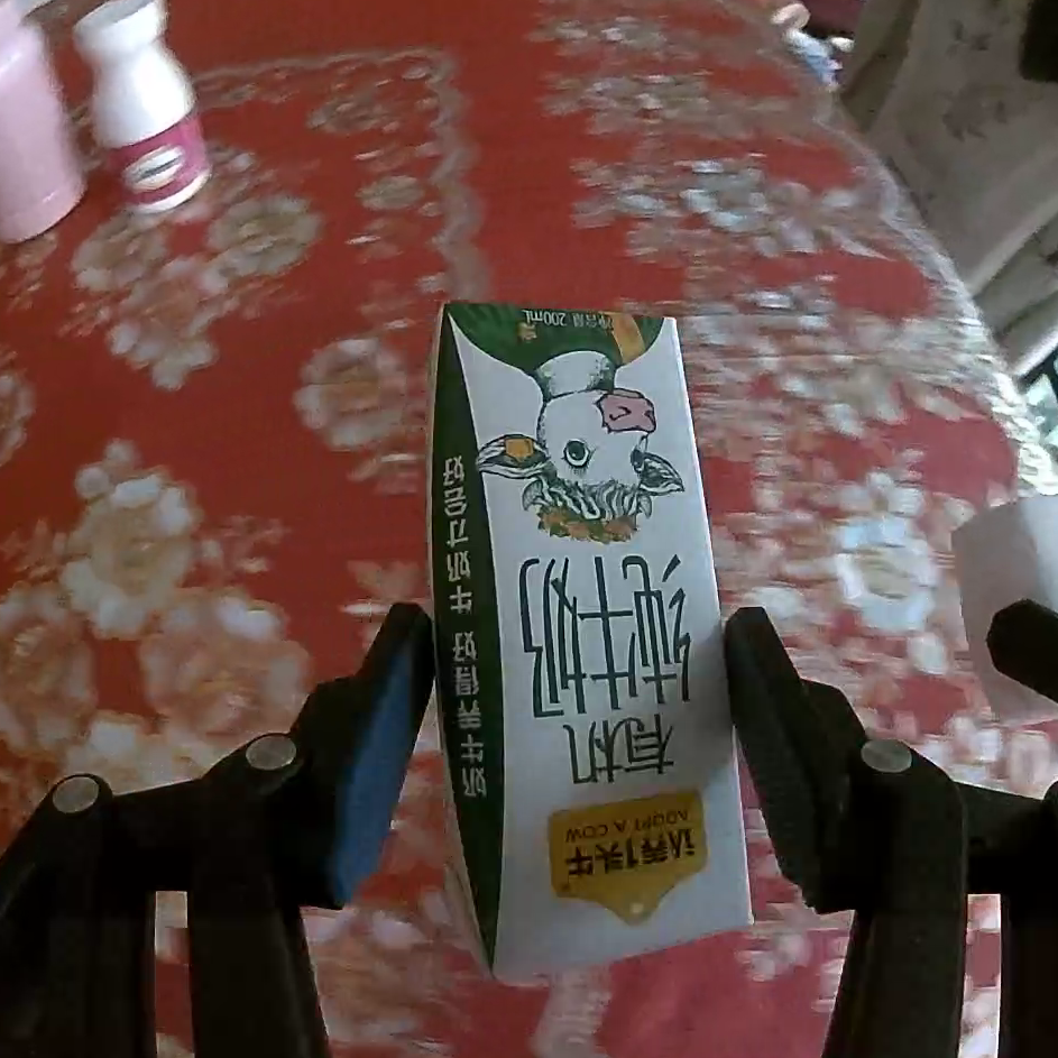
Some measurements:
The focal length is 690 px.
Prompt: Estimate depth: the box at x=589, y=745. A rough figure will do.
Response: approx. 101 mm

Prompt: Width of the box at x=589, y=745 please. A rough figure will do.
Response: approx. 46 mm

